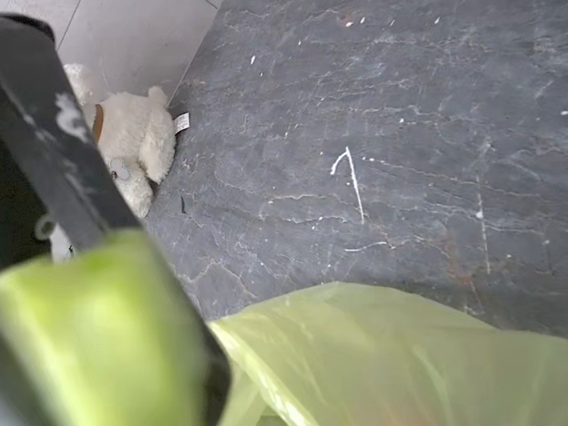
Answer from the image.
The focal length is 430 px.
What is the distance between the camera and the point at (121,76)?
~67.7 centimetres

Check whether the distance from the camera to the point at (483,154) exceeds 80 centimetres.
No

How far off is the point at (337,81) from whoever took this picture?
~44.4 centimetres

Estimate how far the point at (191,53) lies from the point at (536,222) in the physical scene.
~57.5 centimetres

